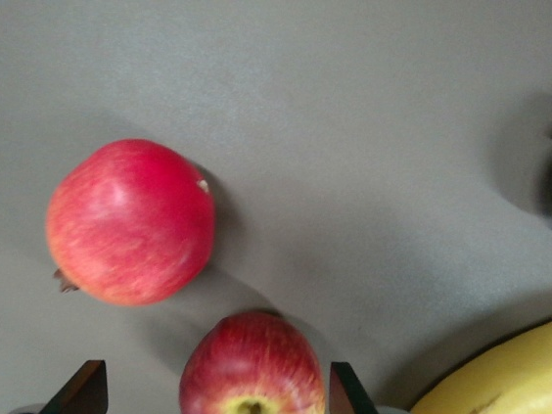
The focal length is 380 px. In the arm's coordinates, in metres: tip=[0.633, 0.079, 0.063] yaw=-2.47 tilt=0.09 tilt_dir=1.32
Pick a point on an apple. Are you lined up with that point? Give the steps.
Apple: pixel (253, 402)
Where the gripper would land: (219, 377)
Gap right in the picture ≈ 0.014 m
Gap up in the picture ≈ -0.014 m
Picture right, in the arm's axes = (cos(yaw), sin(yaw)) = (cos(-2.47), sin(-2.47)) = (-0.783, -0.622)
Picture up, in the arm's axes = (-sin(yaw), cos(yaw)) = (0.622, -0.783)
Move = gap right × picture right + gap up × picture up = 0.014 × (-0.783, -0.622) + (-0.014) × (0.622, -0.783) = (-0.020, 0.002) m
New position = tip + move = (0.633, 0.079) + (-0.020, 0.002) = (0.613, 0.081) m
Length of the move = √((-0.020)² + 0.002²) = 0.02010 m
Lined up (within 0.02 m)? 0.02010 ≥ 0.02, so no
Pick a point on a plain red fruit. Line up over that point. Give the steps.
Plain red fruit: pixel (131, 222)
Where the gripper would land: (219, 377)
Gap right in the picture ≈ -0.031 m
Gap up in the picture ≈ 0.070 m
Picture right, in the arm's axes = (cos(yaw), sin(yaw)) = (cos(-2.47), sin(-2.47)) = (-0.783, -0.622)
Picture up, in the arm's axes = (-sin(yaw), cos(yaw)) = (0.622, -0.783)
Move = gap right × picture right + gap up × picture up = -0.031 × (-0.783, -0.622) + 0.070 × (0.622, -0.783) = (0.068, -0.036) m
New position = tip + move = (0.633, 0.079) + (0.068, -0.036) = (0.701, 0.043) m
Length of the move = √(0.068² + (-0.036)²) = 0.077 m
Lined up already (within 0.02 m)? 0.077 ≥ 0.02, so no
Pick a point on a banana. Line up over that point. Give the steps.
Banana: pixel (488, 395)
Where the gripper would land: (219, 377)
Gap right in the picture ≈ 0.134 m
Gap up in the picture ≈ -0.025 m
Picture right, in the arm's axes = (cos(yaw), sin(yaw)) = (cos(-2.47), sin(-2.47)) = (-0.783, -0.622)
Picture up, in the arm's axes = (-sin(yaw), cos(yaw)) = (0.622, -0.783)
Move = gap right × picture right + gap up × picture up = 0.134 × (-0.783, -0.622) + (-0.025) × (0.622, -0.783) = (-0.120, -0.064) m
New position = tip + move = (0.633, 0.079) + (-0.120, -0.064) = (0.513, 0.015) m
Length of the move = √((-0.120)² + (-0.064)²) = 0.136 m
Lined up already (within 0.02 m)? 0.136 ≥ 0.02, so no
